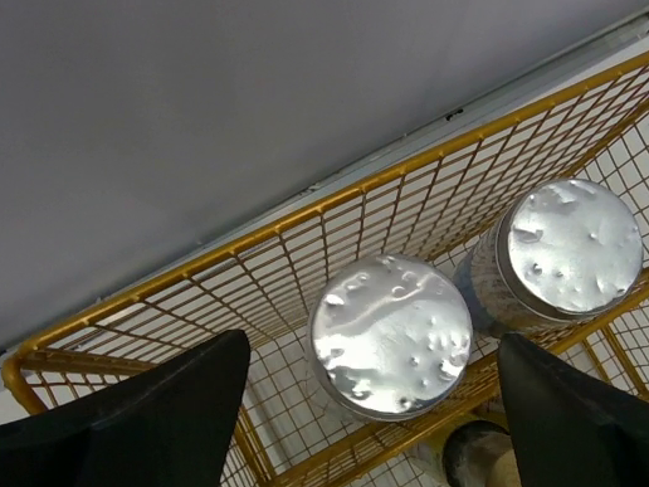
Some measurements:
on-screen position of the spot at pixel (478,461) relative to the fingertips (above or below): below
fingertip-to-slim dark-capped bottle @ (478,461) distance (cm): 7
